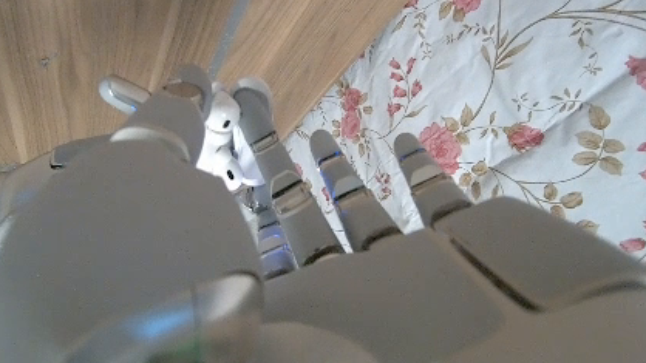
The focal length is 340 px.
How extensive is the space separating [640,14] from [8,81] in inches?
27.12

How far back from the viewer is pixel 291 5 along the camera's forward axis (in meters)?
0.450

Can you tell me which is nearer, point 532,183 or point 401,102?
point 532,183

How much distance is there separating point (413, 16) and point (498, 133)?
0.692 ft

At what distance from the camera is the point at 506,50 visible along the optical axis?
467 millimetres

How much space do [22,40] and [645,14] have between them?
638mm

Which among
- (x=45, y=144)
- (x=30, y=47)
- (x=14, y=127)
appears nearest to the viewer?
(x=30, y=47)

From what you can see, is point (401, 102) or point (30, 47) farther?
point (401, 102)

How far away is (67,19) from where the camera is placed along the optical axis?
1.103 feet

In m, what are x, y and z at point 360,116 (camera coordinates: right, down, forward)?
(0.069, -0.116, 0.677)

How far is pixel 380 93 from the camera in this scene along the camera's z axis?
62.8 cm

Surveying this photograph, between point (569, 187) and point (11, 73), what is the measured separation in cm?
67.0

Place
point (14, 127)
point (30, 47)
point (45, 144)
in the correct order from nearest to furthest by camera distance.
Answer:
point (30, 47) < point (14, 127) < point (45, 144)

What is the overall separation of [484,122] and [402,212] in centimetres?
19.7

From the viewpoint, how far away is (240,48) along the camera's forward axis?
0.484 m

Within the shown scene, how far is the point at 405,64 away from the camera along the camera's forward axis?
57.9 centimetres

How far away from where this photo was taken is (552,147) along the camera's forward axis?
1.469ft

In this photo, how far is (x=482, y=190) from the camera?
519mm

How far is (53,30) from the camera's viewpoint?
34.1cm

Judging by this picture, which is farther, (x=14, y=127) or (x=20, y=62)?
(x=14, y=127)

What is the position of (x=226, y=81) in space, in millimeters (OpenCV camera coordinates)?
(-159, -150, 540)

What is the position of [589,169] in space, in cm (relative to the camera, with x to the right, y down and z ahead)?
(29.2, -1.3, 42.4)

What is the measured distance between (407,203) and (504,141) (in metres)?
0.183
